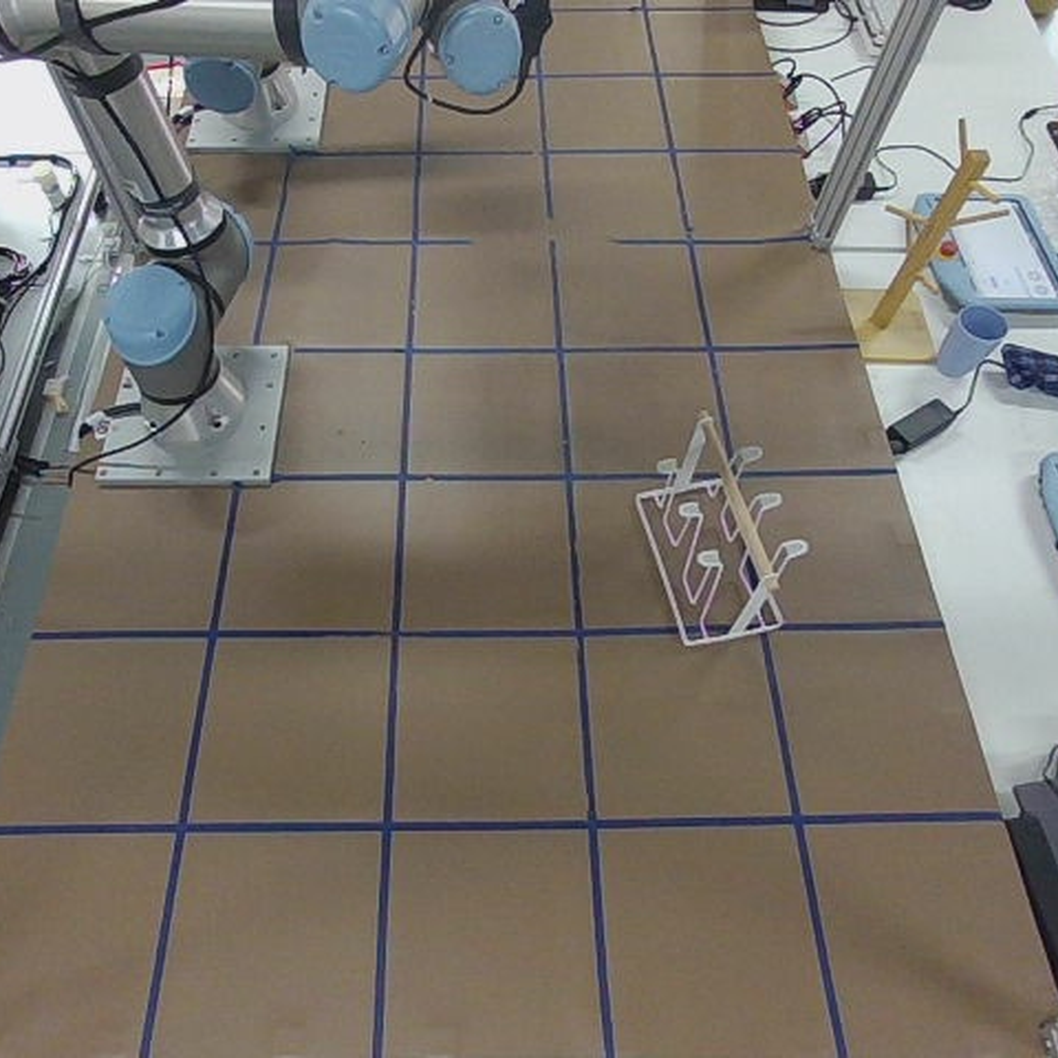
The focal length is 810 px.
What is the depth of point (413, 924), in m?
0.90
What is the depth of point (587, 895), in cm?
90.7
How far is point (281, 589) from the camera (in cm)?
109.6
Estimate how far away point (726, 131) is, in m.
1.57
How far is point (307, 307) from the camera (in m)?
1.34
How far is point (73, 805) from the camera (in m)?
0.96
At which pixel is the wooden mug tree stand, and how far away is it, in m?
(902, 322), 1.402 m
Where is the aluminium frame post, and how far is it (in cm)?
(854, 166), 126.8 cm
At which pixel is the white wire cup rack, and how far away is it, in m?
(719, 583), 1.087 m
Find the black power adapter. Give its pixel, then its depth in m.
(904, 433), 1.280 m
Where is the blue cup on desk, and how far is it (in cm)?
(977, 331), 130.5 cm
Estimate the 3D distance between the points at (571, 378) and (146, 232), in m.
0.63
